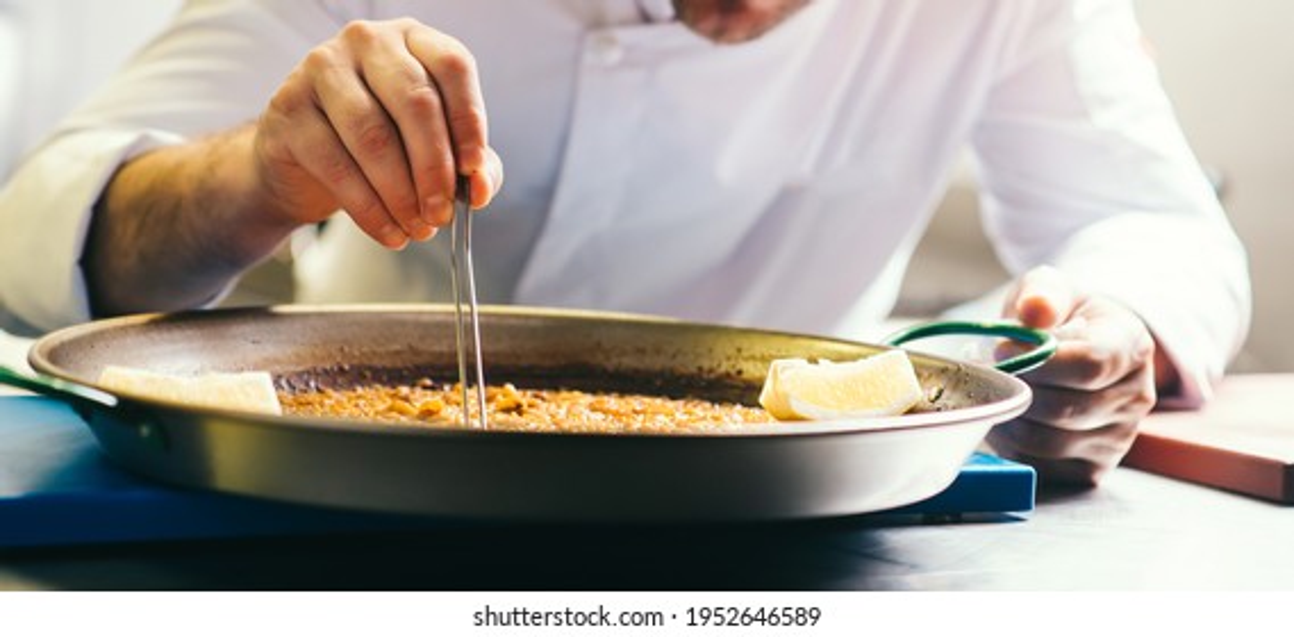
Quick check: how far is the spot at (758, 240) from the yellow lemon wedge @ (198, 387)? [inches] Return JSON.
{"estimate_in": 27.1}
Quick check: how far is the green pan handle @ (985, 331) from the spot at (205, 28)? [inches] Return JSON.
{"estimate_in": 23.2}
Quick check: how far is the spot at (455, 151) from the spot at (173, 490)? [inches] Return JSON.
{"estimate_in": 7.6}
